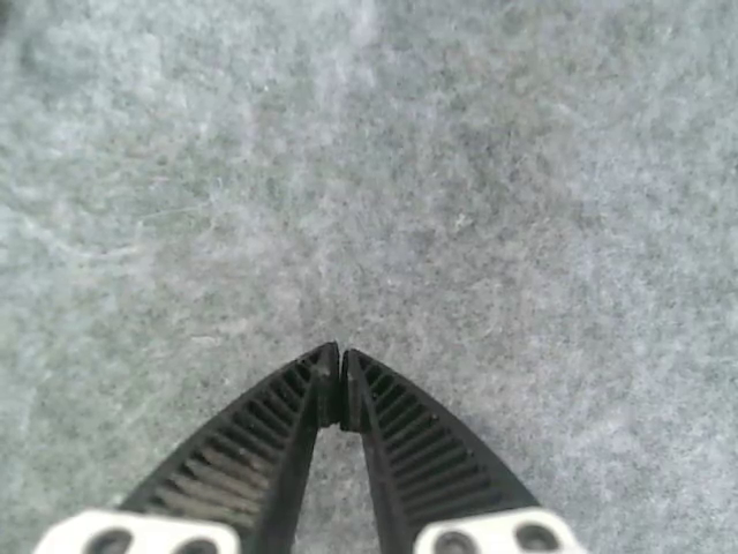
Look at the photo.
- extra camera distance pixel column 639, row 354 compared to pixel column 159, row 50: 3.2 centimeters
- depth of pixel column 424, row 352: 13.4 centimeters
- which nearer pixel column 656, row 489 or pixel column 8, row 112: Pixel column 8, row 112
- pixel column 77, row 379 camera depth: 11.6 centimeters
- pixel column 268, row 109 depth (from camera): 12.3 centimeters
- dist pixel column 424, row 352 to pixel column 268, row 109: 7.1 centimeters
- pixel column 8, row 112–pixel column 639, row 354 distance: 16.9 centimeters
